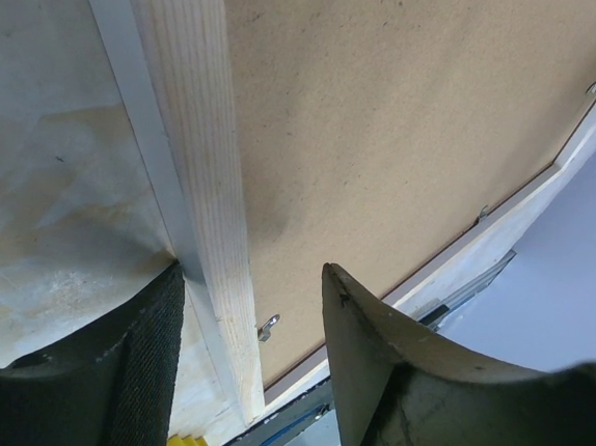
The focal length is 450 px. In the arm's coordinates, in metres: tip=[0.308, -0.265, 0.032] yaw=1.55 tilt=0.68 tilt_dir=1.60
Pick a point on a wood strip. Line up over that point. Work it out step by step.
Wood strip: pixel (187, 139)
Going straight down, the gripper lands at: (244, 264)
Gap right in the image ≈ -0.016 m
Gap up in the image ≈ 0.062 m
Image right, in the arm's axes = (cos(yaw), sin(yaw)) = (cos(1.55), sin(1.55)) = (0.021, 1.000)
Image up, in the arm's axes = (-sin(yaw), cos(yaw)) = (-1.000, 0.021)
Move = gap right * image right + gap up * image up = -0.016 * (0.021, 1.000) + 0.062 * (-1.000, 0.021) = (-0.062, -0.015) m
Target = tip + move = (0.308, -0.265) + (-0.062, -0.015) = (0.246, -0.280) m
Distance to move = sqrt((-0.062)^2 + (-0.015)^2) = 0.064 m
Lined up to begin with (within 0.02 m)? 0.064 >= 0.02, so no
